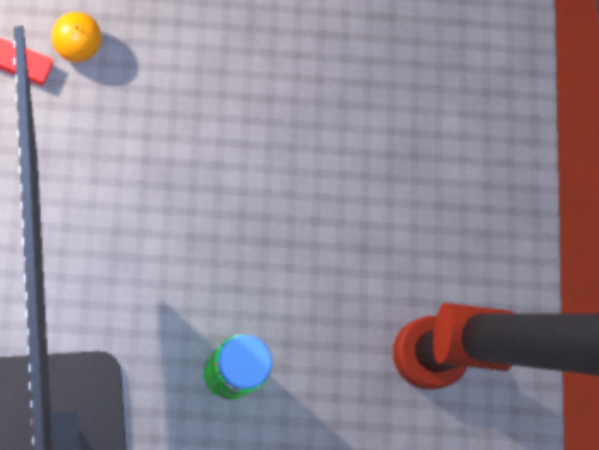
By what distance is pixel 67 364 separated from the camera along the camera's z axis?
4.320ft

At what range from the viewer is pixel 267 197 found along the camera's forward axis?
4.639 ft

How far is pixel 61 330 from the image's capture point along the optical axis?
1334mm

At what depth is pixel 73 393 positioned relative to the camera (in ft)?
4.303

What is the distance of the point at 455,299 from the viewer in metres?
1.430

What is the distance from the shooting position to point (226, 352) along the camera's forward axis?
4.024ft

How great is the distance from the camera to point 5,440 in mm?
1286
